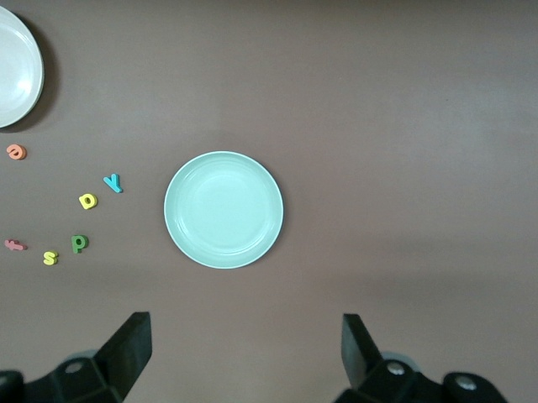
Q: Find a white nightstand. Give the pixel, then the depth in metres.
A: White nightstand not found.
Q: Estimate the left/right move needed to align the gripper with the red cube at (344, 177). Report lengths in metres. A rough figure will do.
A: Not visible.
